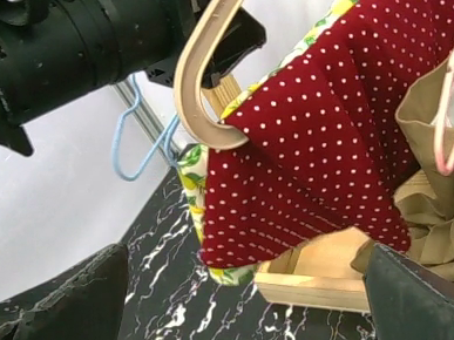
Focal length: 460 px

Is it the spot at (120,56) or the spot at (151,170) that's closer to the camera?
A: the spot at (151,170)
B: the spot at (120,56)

B

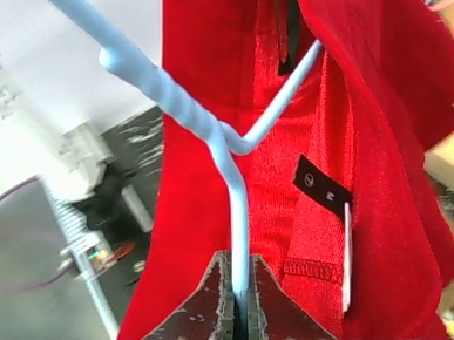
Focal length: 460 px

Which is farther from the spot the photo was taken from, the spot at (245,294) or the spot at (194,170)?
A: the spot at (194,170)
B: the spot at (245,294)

A

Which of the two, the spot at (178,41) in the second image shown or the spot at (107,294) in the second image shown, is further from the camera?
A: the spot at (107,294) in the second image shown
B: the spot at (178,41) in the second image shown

A

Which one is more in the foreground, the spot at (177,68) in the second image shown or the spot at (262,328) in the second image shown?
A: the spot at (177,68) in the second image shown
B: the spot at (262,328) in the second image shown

B

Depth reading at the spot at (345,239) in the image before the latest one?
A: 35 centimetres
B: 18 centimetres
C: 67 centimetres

C

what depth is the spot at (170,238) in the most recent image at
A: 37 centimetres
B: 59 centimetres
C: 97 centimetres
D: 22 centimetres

D

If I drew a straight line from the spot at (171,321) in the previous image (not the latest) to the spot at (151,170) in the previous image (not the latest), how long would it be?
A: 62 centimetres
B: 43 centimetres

B

